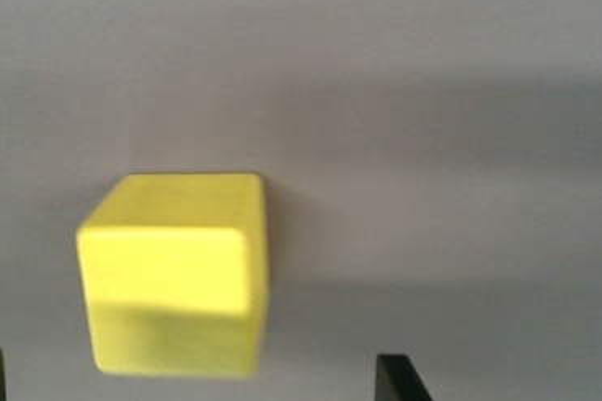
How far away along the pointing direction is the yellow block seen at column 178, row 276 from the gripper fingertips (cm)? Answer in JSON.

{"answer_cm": 1}

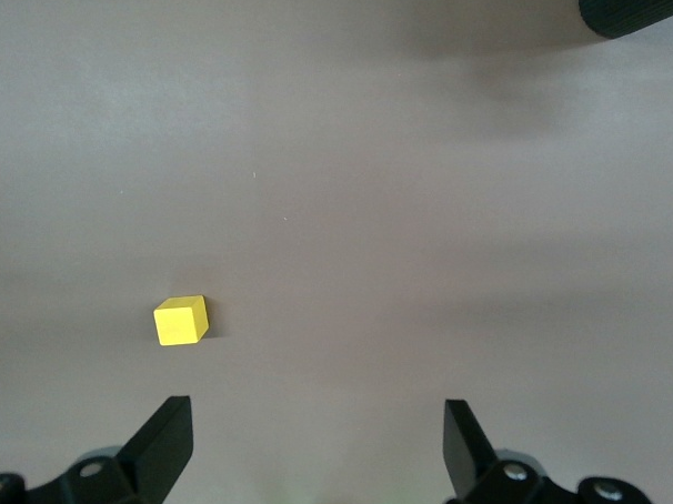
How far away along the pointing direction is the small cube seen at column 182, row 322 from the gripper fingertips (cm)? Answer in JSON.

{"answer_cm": 36}

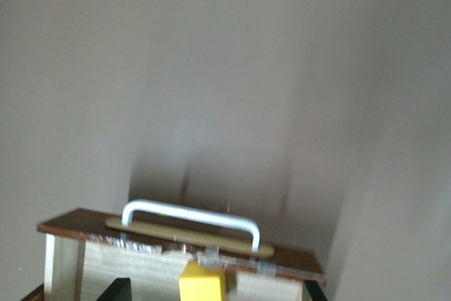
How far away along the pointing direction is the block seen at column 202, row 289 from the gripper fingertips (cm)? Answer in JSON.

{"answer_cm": 17}

